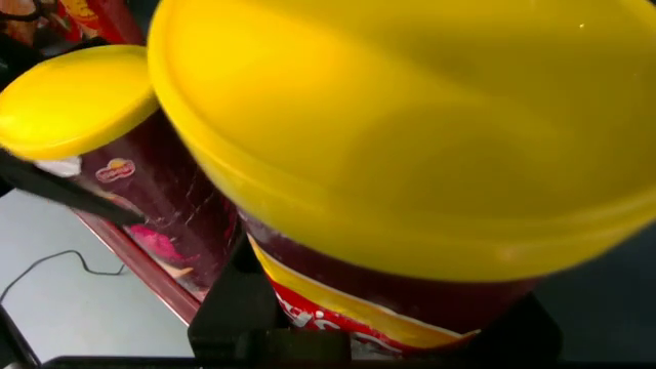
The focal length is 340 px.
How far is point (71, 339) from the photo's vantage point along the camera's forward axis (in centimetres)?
115.5

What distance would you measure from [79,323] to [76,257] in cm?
27.7

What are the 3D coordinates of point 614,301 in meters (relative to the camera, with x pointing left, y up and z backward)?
(-0.207, -0.085, -0.240)

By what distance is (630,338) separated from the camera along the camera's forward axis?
0.738 ft

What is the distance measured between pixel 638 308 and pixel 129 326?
4.377 ft

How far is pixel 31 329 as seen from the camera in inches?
46.76

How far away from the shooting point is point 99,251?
1.33 m

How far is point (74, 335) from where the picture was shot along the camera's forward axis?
3.809 ft

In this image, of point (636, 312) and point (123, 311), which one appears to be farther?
point (123, 311)

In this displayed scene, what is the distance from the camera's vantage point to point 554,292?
247mm

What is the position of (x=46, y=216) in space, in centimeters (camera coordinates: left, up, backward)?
(121.2, -14.3, -144.4)

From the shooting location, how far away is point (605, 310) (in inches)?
9.33

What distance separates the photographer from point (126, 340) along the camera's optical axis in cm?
111.6

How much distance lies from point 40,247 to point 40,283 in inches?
6.44

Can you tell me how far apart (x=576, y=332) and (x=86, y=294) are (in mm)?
1500

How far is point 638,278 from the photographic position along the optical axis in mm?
250

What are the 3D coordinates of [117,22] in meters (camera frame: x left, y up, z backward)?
(0.254, 0.196, -0.405)

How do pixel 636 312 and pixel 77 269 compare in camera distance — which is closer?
pixel 636 312

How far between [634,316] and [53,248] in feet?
5.75

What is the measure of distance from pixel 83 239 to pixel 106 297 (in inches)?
12.12
